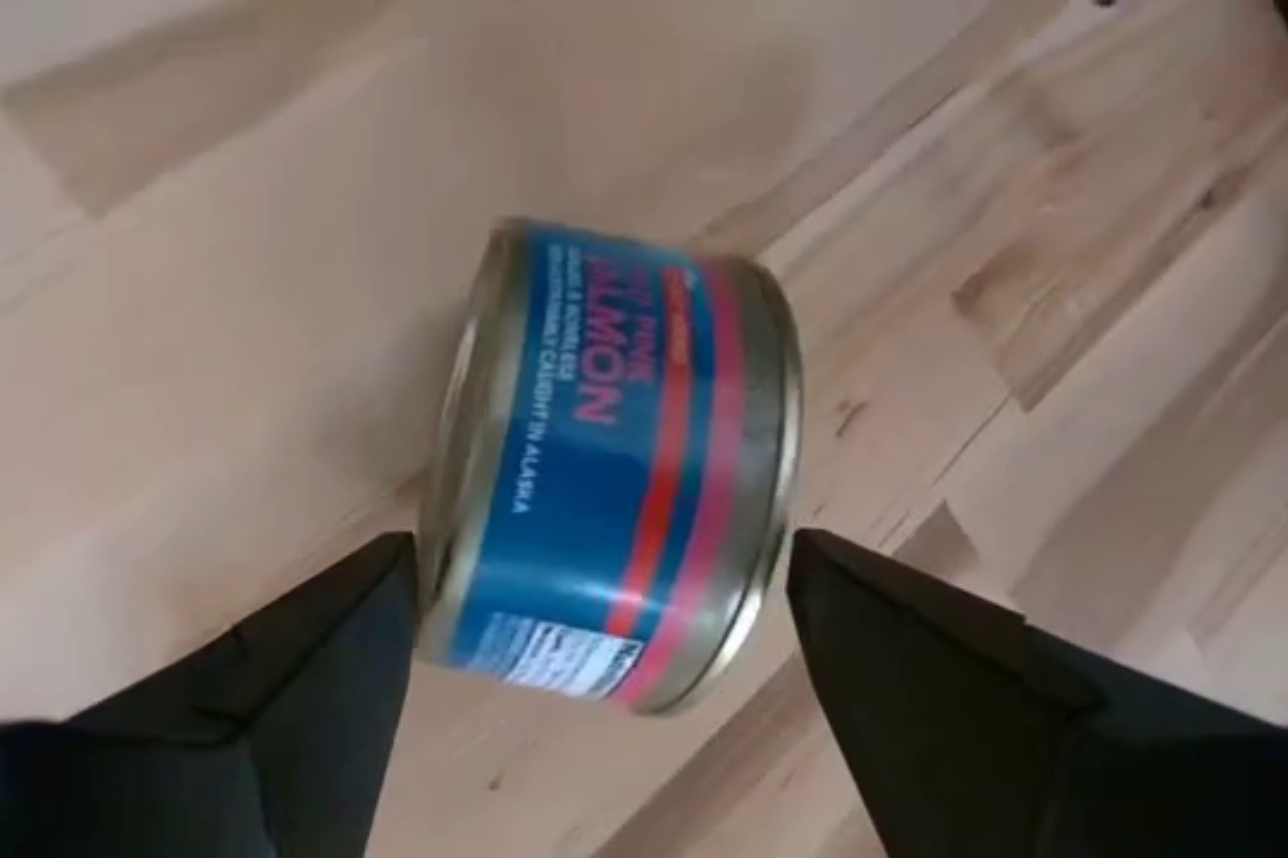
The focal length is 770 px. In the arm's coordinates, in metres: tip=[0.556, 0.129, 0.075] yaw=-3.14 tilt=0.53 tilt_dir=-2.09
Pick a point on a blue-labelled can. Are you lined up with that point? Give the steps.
Blue-labelled can: at (614, 468)
Spot straight below the gripper: (615, 559)
Error right in the image ≈ 0.000 m
Error up in the image ≈ 0.013 m
Image right, in the arm's axes = (cos(yaw), sin(yaw)) = (cos(-3.14), sin(-3.14)) = (-1.000, -0.002)
Image up, in the arm's axes = (-sin(yaw), cos(yaw)) = (0.002, -1.000)
Move = error right × image right + error up × image up = 0.000 × (-1.000, -0.002) + 0.013 × (0.002, -1.000) = (0.000, -0.013) m
Target = tip + move = (0.556, 0.129) + (0.000, -0.013) = (0.556, 0.116) m
Distance to move = √(0.000² + (-0.013)²) = 0.013 m
Lined up (within 0.02 m)? 0.013 < 0.02, so yes
